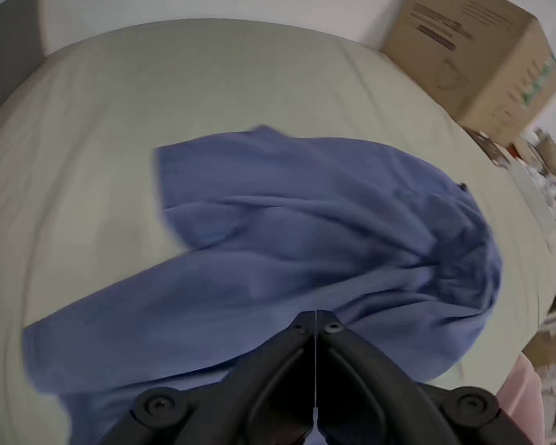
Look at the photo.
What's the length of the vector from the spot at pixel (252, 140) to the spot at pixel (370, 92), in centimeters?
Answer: 34.9 cm.
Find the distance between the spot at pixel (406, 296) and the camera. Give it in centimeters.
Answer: 18.6 cm.
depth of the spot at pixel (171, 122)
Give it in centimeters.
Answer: 26.0 cm.
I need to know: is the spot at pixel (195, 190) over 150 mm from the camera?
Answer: Yep.
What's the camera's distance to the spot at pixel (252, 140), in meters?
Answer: 0.256 m.
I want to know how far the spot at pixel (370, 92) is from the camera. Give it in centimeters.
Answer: 42.7 cm.
